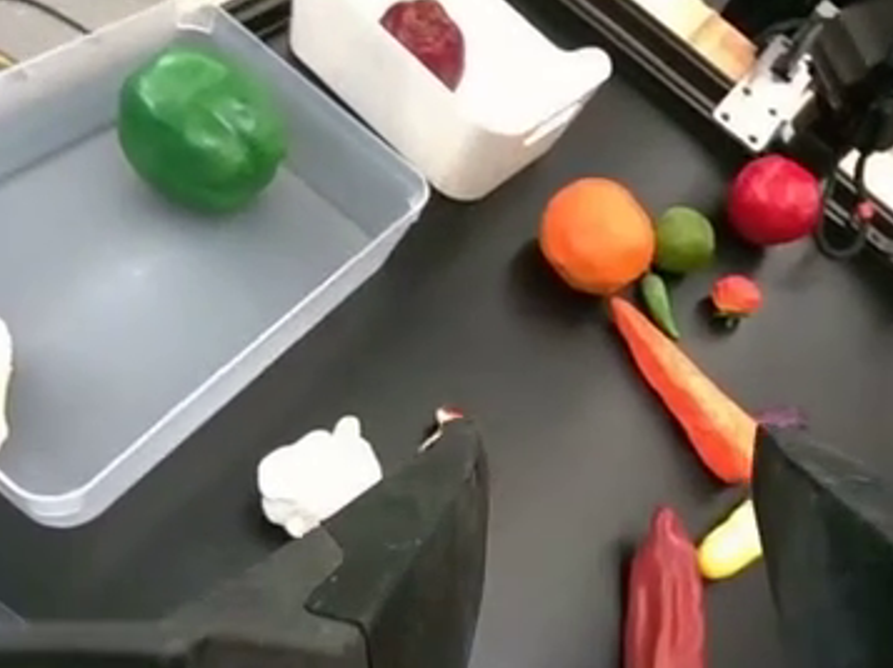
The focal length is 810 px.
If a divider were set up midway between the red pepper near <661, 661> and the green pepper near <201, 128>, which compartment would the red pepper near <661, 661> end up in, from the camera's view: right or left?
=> right
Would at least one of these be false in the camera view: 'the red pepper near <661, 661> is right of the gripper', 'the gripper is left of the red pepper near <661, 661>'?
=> no
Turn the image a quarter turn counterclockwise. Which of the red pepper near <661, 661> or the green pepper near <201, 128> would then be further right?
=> the red pepper
